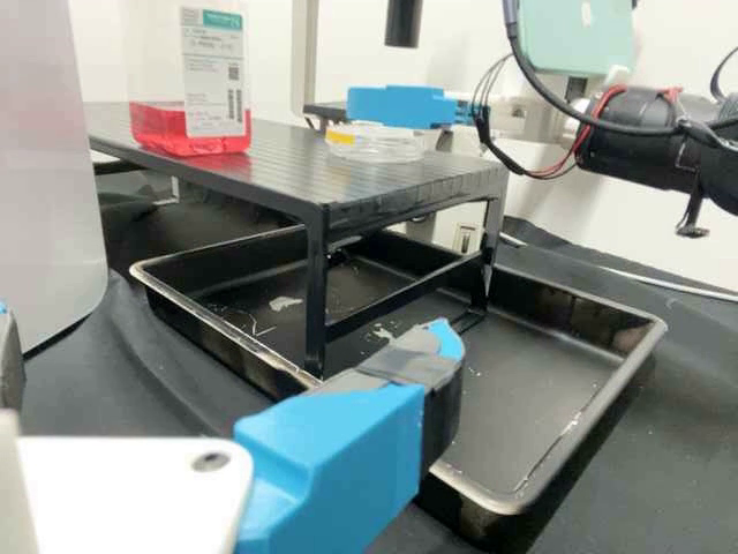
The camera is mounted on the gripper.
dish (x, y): <375, 141>
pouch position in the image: no pouch in view
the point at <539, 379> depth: 435 millimetres
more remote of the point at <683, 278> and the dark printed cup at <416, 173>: no dark printed cup in view
